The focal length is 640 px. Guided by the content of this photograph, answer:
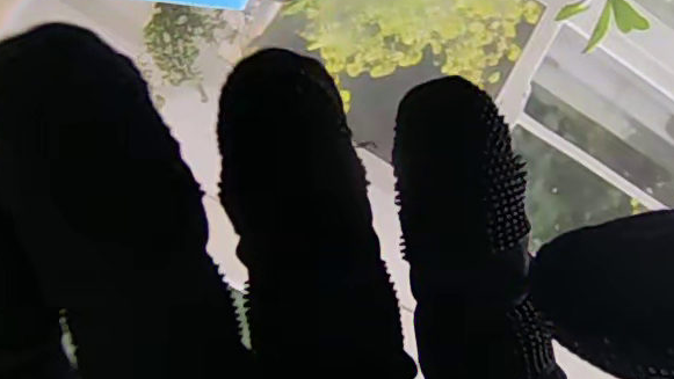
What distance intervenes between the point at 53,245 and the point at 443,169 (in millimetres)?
60

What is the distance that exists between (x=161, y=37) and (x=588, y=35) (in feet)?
1.065

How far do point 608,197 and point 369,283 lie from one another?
1.455ft

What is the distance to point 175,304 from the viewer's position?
8.5 cm

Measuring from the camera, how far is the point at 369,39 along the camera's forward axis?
1.512 feet

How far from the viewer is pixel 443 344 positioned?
106mm

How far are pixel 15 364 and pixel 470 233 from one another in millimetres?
71

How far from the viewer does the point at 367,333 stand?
0.347ft

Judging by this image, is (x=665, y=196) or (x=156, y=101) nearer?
(x=156, y=101)

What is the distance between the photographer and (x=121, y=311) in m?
0.083

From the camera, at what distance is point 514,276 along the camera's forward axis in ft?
0.345

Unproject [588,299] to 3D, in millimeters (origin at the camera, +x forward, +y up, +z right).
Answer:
(72, -13, 29)

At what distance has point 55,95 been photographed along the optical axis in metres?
0.082

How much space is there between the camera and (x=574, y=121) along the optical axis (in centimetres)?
49.6

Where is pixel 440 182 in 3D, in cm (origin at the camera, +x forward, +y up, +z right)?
(10.6, 0.1, 1.7)

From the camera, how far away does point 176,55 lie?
432 mm

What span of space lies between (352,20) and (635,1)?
0.238 metres

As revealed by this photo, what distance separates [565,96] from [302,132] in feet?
1.407

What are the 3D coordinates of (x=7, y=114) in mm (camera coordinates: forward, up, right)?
(83, 10, -43)
